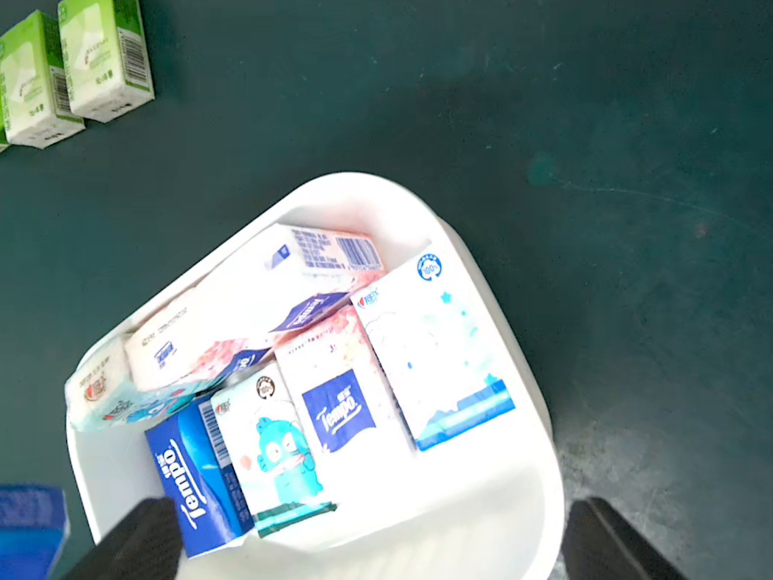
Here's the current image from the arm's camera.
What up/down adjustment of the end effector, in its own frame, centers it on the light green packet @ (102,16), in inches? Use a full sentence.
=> In gripper coordinates, the vertical correction needed to align with the light green packet @ (102,16) is 2.9 in up.
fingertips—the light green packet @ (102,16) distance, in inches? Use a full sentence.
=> The Euclidean distance from the gripper fingertips to the light green packet @ (102,16) is 13.2 in.
